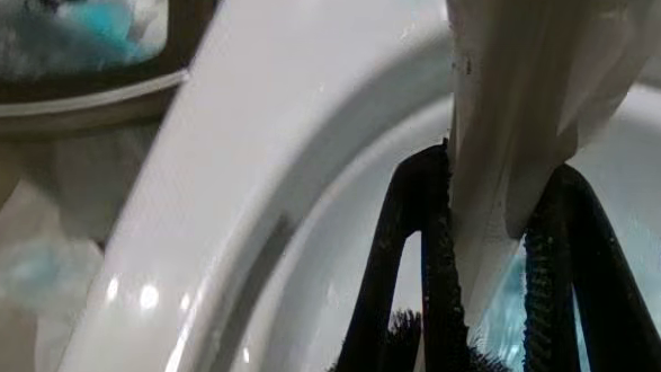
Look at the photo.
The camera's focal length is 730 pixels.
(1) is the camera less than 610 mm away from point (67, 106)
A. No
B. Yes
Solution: B.
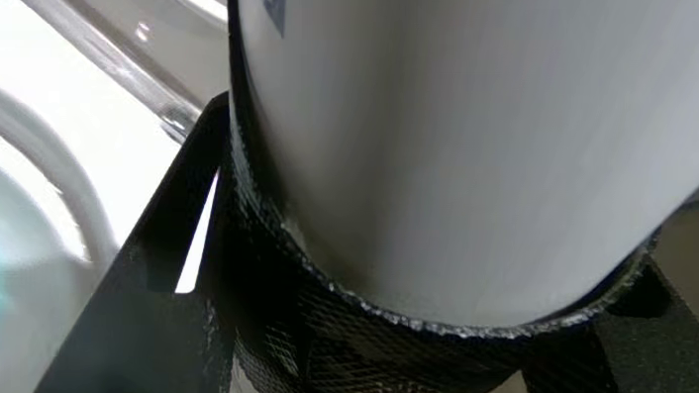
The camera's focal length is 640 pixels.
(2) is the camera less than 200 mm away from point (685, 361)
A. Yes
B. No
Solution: A.
